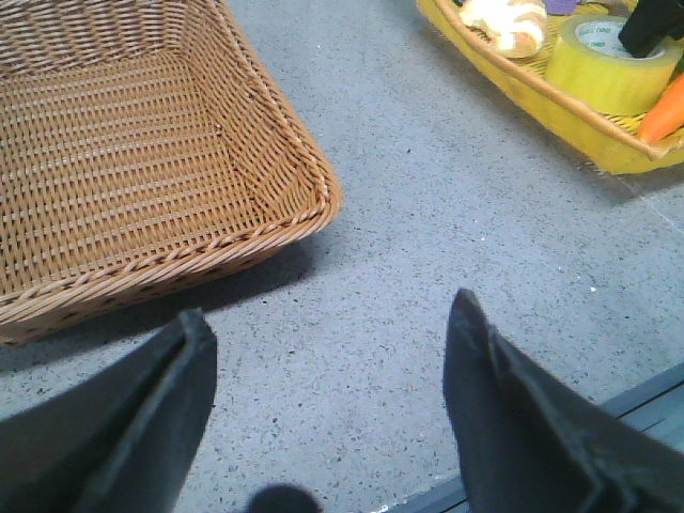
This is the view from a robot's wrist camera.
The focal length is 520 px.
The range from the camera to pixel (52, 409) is 0.07 m.
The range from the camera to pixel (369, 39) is 0.58 m.
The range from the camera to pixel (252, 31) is 0.57 m.
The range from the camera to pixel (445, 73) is 0.54 m.
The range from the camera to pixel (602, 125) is 0.39 m.
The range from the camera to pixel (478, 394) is 0.10 m.
